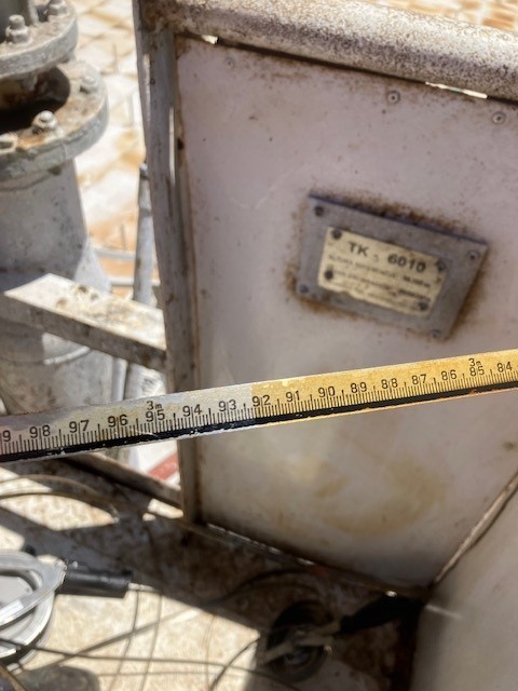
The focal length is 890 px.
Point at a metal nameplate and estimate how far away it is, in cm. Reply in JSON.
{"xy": [385, 268], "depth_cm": 73.7}
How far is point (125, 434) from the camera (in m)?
0.626
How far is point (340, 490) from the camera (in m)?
0.933
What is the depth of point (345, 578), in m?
0.981
